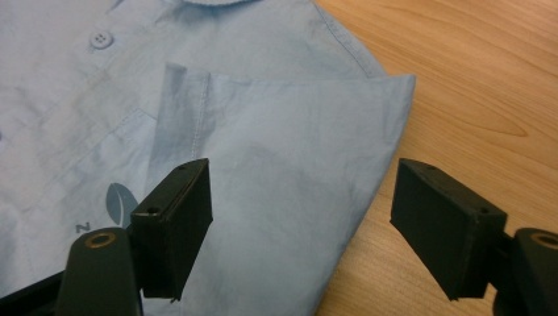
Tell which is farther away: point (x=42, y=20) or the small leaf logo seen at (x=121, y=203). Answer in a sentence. Between point (x=42, y=20) and the small leaf logo seen at (x=121, y=203), the more distant from the lens is point (x=42, y=20).
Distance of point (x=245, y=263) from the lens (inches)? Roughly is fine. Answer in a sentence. The distance from the camera to point (x=245, y=263) is 5 inches.
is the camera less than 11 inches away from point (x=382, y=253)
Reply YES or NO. YES
